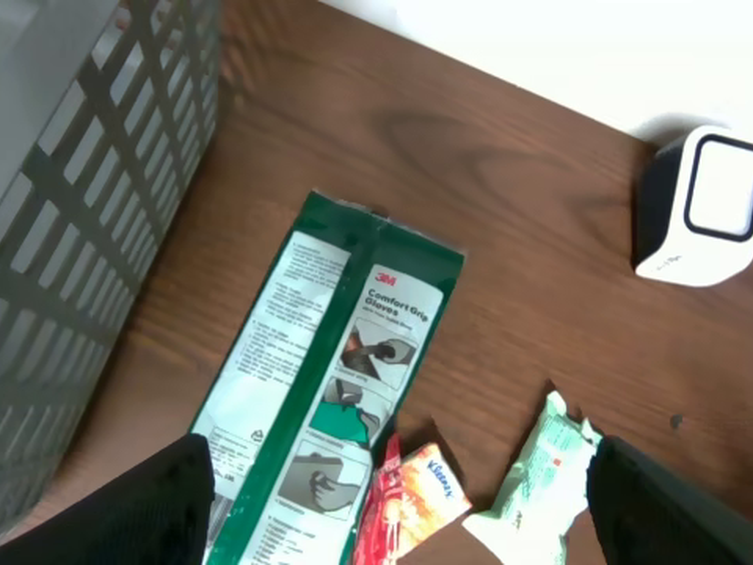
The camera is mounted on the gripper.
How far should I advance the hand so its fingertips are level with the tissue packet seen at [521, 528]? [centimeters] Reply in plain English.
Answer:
The tissue packet seen at [521, 528]: 17.7 cm.
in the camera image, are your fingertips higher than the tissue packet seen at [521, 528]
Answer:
Yes.
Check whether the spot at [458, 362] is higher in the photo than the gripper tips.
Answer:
Yes.
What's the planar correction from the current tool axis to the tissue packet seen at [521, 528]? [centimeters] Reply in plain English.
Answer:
Correction is 8.9 cm right and 24.4 cm down.
